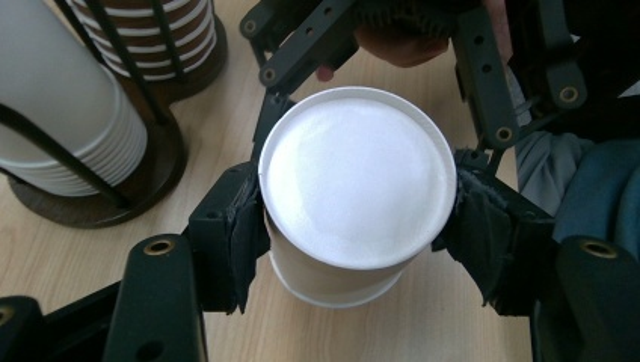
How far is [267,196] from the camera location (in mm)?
84

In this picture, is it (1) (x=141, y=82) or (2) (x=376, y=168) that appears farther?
(1) (x=141, y=82)

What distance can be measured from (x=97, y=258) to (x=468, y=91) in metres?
0.229

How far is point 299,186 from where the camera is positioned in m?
0.085

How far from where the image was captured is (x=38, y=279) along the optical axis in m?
0.196

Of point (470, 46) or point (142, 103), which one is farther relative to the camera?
point (142, 103)

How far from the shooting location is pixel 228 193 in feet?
0.268

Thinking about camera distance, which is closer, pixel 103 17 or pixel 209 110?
pixel 103 17

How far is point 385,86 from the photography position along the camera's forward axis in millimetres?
288

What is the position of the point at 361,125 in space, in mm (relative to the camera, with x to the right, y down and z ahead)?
(12, -15, 92)

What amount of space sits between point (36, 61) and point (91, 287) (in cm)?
13.3

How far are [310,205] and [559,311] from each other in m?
0.056

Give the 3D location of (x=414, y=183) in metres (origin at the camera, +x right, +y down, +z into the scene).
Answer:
(0.025, 0.001, 0.087)

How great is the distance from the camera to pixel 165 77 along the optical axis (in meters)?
0.242

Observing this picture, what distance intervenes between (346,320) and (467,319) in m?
0.084

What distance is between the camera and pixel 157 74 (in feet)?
0.779

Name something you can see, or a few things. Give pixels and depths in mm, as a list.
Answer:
- upturned white paper cup (355, 187): 85 mm

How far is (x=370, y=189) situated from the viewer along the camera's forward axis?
8.5 centimetres
